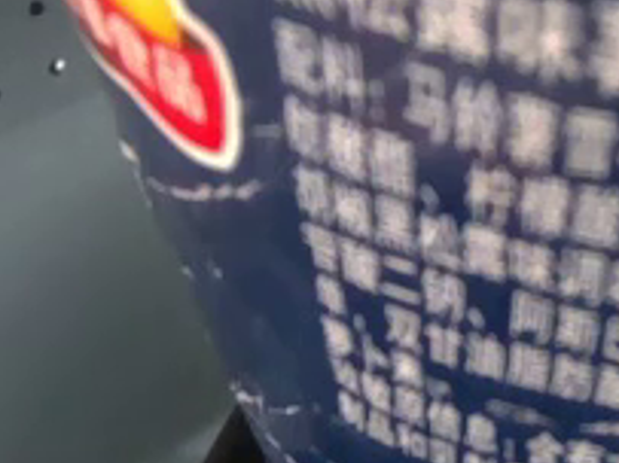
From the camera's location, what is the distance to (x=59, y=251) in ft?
1.090

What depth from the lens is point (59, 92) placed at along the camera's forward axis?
0.381 m

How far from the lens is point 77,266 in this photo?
32.8 centimetres

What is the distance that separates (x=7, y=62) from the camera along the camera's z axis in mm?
364

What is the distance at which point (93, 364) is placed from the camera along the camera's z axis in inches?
11.88

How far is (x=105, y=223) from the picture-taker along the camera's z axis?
341mm

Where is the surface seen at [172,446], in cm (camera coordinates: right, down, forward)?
(-3.7, 6.0, 28.2)

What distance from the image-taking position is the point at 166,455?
280 millimetres

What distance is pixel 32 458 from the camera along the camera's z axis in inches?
11.04

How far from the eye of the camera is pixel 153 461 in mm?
279
